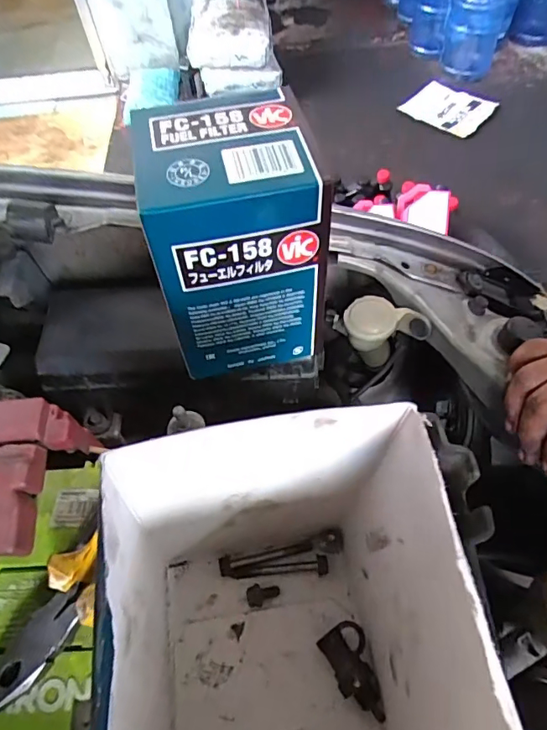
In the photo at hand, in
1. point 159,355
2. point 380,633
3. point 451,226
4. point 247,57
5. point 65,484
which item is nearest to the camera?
point 380,633

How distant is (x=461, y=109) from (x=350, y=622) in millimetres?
2658

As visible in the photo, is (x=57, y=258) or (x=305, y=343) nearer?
(x=305, y=343)

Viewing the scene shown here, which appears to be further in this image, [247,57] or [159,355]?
[247,57]

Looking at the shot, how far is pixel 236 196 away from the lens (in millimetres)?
249

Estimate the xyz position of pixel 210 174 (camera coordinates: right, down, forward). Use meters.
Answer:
(-0.033, -0.100, 0.257)

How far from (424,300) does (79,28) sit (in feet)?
8.81

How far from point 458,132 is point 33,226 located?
235.8 cm

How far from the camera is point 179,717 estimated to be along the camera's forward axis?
0.25 meters

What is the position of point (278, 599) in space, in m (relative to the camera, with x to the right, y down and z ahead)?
(0.003, 0.135, 0.282)

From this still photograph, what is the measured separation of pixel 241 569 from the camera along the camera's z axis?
28.6 cm

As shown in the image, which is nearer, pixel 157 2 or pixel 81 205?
pixel 81 205

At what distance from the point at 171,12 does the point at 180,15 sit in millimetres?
43

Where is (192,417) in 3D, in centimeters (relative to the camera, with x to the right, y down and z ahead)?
(-5.5, 3.6, 33.7)

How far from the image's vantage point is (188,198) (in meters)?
0.25

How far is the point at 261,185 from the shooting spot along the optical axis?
0.829 feet

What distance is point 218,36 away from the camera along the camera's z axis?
2122 mm

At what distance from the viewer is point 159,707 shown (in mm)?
246

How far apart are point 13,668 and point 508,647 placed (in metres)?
0.35

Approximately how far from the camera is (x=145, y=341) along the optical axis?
386 mm

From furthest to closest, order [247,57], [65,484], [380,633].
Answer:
[247,57] → [65,484] → [380,633]

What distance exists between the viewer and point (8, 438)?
316 millimetres

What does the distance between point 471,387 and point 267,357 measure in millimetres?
179
